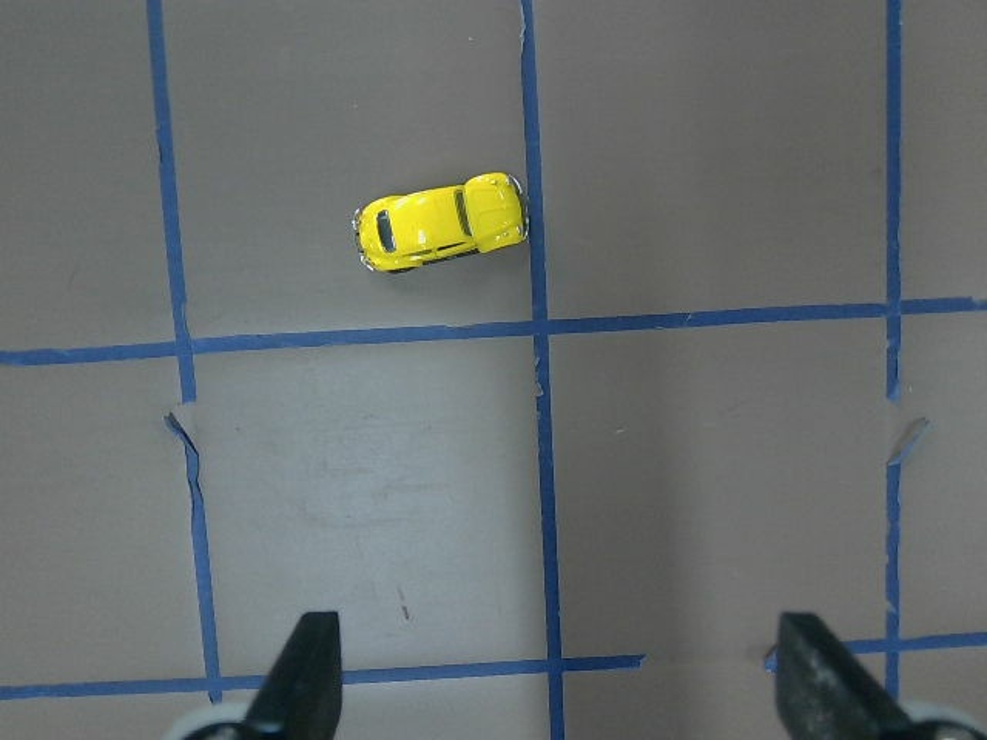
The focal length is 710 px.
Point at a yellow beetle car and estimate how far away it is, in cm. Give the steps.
Position in the image: (406, 232)
Endpoints: (356, 243), (524, 204)
Size in the image = sqrt((524 - 356)^2 + (243 - 204)^2) = 172 px
Actual size ≈ 11.3 cm
Depth = focal length * actual size / size in the image = 710 * 11.3 / 172 = 46.6 cm
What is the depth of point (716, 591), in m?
0.506
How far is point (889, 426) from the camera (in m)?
0.496
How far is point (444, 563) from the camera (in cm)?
50.2
